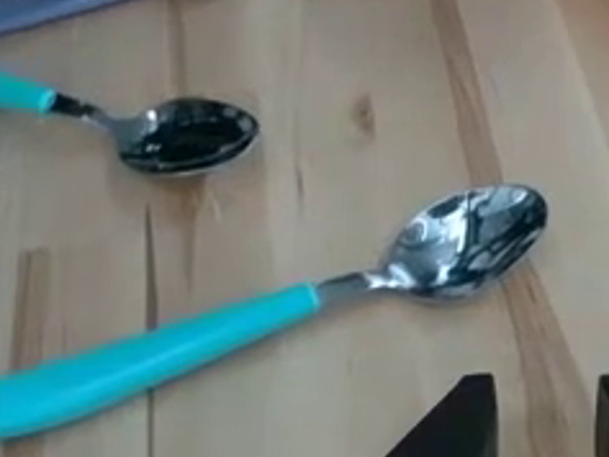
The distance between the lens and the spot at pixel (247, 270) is 0.303 metres.
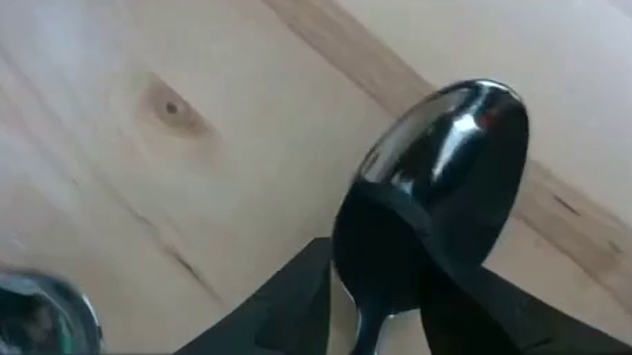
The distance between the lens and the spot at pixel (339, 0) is 0.107 metres.
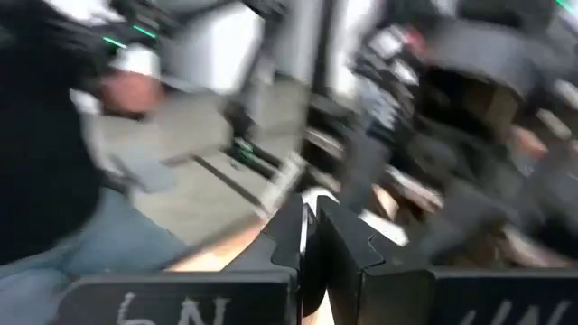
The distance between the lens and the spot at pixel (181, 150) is 2.530 metres.
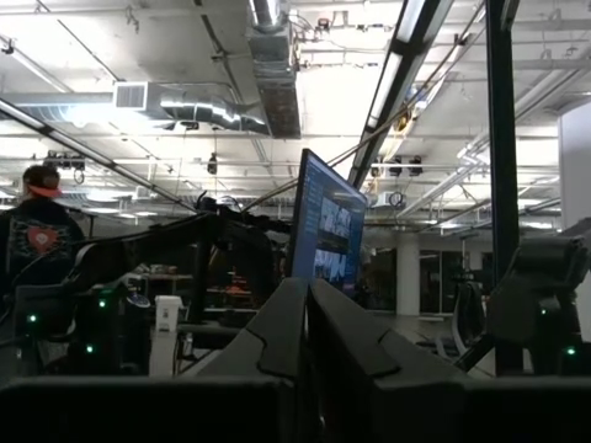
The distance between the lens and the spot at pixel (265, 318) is 0.079 metres.
